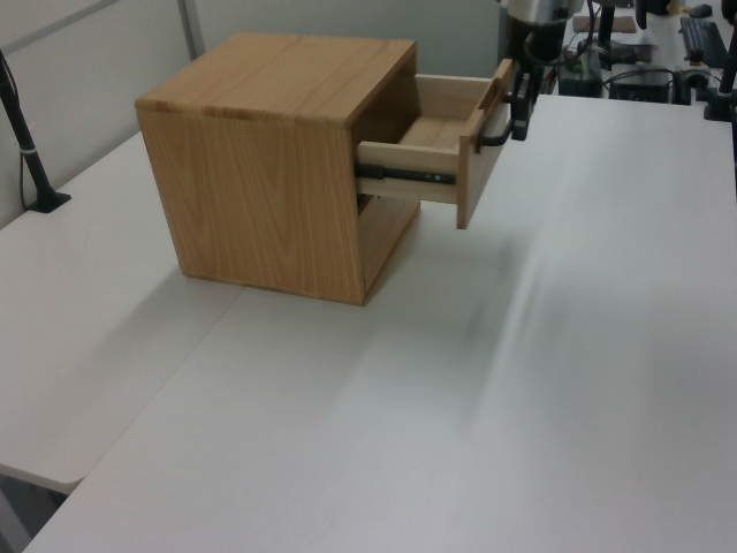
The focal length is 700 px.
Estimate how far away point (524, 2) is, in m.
0.914
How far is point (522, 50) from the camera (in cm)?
95.5
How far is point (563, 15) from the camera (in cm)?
91.0
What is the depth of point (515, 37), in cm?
95.4
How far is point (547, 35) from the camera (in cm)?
93.6
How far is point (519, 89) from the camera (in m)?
0.971
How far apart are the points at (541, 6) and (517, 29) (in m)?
0.048
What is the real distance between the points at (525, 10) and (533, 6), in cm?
1.3
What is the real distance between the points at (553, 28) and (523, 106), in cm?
10.8
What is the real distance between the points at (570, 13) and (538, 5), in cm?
5.4
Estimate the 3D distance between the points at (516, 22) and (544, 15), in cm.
5.3
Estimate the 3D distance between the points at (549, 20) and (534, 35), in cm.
3.0
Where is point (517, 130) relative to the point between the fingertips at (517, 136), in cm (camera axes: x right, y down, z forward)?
-0.4, -0.5, -1.7
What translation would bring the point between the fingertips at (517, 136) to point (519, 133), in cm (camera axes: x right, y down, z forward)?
-0.1, -0.1, -1.9
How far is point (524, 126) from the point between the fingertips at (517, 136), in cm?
2.4
